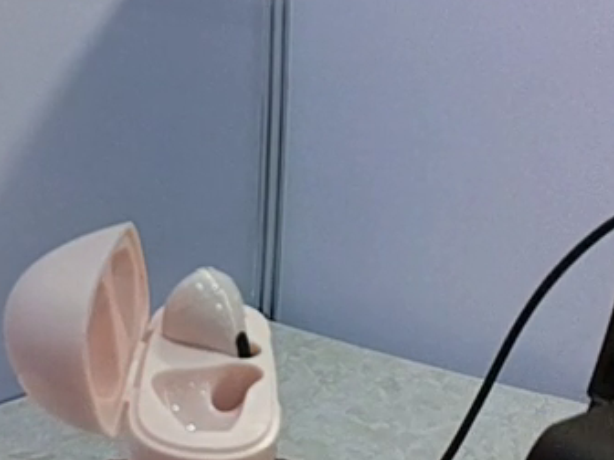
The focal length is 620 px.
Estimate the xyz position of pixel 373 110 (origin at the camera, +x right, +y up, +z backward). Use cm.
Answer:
(10.5, 18.2, -94.5)

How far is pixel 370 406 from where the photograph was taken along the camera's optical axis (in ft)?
2.436

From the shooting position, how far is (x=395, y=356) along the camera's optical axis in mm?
898

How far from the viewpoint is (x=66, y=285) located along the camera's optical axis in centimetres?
8.6

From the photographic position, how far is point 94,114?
726 mm

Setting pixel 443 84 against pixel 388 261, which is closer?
pixel 443 84

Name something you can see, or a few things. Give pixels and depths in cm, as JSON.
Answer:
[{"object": "open pink charging case", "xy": [200, 420], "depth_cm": 8.1}]

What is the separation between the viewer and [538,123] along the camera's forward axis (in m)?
0.805

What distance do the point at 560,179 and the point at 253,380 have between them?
79.7cm

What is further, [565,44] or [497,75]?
[497,75]

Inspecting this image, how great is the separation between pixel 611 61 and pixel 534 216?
233mm

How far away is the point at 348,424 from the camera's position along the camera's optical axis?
0.699 m

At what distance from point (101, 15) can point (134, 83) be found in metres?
0.104

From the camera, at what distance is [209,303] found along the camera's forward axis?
0.093 metres

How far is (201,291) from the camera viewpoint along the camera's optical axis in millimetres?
94

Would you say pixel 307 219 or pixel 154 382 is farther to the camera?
pixel 307 219

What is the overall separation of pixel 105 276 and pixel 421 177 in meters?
0.854

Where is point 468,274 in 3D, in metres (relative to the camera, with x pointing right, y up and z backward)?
(0.238, -0.067, -0.896)
